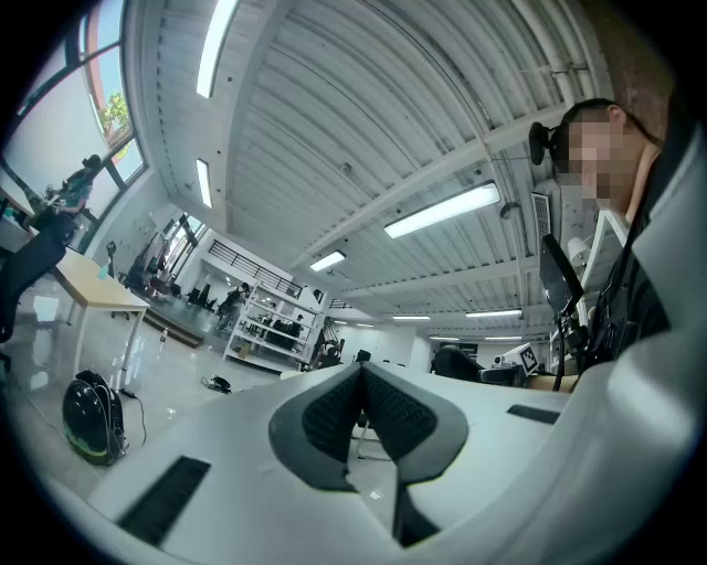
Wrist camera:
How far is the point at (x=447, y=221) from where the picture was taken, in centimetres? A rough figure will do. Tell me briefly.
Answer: The z-distance from the camera to the point at (x=447, y=221) is 192 centimeters.
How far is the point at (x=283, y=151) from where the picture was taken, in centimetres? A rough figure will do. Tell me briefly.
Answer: The z-distance from the camera to the point at (x=283, y=151) is 161 centimeters.
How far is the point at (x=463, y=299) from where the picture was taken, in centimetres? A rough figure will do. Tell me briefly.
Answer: The z-distance from the camera to the point at (x=463, y=299) is 365 centimeters.
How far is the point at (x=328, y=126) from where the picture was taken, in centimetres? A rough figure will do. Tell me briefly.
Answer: The z-distance from the camera to the point at (x=328, y=126) is 127 centimeters.
